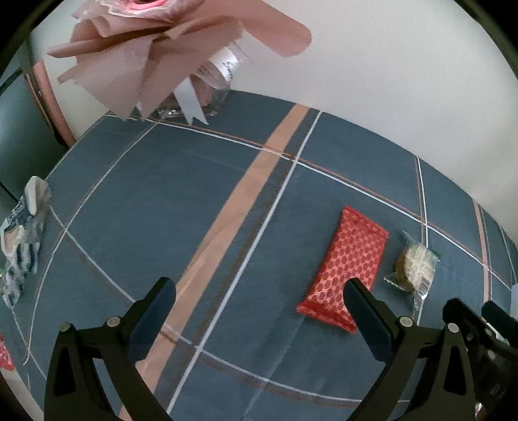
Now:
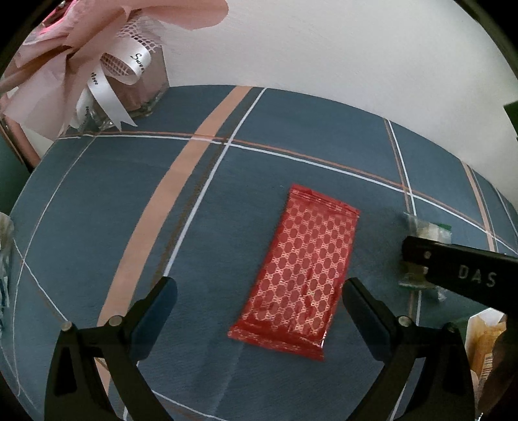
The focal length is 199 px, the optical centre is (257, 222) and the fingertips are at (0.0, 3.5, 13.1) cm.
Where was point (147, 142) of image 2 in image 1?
[216, 141]
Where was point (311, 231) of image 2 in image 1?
[357, 242]
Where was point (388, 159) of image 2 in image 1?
[412, 192]
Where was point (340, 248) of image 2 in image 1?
[374, 257]
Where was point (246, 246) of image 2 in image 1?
[310, 246]
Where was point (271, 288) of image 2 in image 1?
[329, 279]
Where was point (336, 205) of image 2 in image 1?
[373, 226]
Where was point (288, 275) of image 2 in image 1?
[340, 271]
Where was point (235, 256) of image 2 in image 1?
[302, 253]
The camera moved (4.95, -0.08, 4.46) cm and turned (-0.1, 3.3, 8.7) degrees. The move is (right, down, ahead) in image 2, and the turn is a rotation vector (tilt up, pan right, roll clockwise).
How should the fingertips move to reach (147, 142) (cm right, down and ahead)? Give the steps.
Match in image 1: (216, 141)
Lens distortion: too large to triangulate
Depth ≈ 19.4 cm
Right of the camera ≈ -13.1 cm
Down from the camera ≈ -9.5 cm
From the fingertips = (right, down, depth) − fingertips = (-13.1, -9.5, 19.4) − (0.0, 3.5, 13.1) = (-13.1, -13.0, 6.3) cm
Between the fingers? no
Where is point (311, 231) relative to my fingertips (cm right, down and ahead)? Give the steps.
Match in image 1: (357, 242)
Lens distortion: too large to triangulate
Depth ≈ 13.4 cm
Right of the camera = (x − centre x) × depth ÷ focal length = (311 − 257) × 13.4 ÷ 199 = 3.6 cm
Down from the camera = (y − centre y) × depth ÷ focal length = (231 − 222) × 13.4 ÷ 199 = 0.6 cm
From the fingertips = (right, down, depth) − fingertips = (3.6, 0.6, 13.4) − (0.0, 3.5, 13.1) = (3.6, -2.9, 0.3) cm
Between the fingers? no
